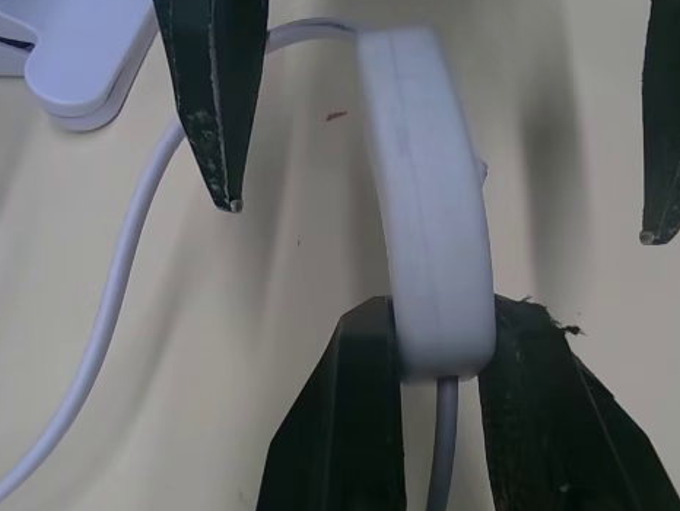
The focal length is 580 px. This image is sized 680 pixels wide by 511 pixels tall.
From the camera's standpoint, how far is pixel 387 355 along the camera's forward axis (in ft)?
0.242

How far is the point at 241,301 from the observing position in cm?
15.9

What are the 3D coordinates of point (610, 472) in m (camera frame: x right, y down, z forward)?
(0.029, 0.023, 0.059)

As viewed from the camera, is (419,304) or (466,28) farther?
(466,28)

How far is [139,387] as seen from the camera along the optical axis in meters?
0.154

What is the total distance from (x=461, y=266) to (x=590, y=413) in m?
0.024

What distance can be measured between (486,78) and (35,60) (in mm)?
142

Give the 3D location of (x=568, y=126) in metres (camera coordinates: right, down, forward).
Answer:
(0.068, -0.038, 0.165)

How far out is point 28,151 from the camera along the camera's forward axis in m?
0.198

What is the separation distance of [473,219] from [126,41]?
16.3cm

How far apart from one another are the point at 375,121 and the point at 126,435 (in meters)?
0.109

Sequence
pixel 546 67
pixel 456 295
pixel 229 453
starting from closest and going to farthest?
pixel 456 295 < pixel 229 453 < pixel 546 67

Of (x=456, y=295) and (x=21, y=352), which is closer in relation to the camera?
(x=456, y=295)

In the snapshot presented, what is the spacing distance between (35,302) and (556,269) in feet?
0.479

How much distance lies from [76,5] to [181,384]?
0.134 m

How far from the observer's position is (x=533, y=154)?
164mm

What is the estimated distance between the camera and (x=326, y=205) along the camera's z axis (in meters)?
0.168

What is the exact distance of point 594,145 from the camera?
0.529ft

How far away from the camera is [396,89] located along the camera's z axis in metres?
0.085

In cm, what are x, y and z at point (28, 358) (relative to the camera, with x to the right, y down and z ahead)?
(-8.5, 2.8, 16.3)

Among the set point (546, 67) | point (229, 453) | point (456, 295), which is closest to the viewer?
point (456, 295)

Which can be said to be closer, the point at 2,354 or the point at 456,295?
the point at 456,295

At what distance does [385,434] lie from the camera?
0.210 ft
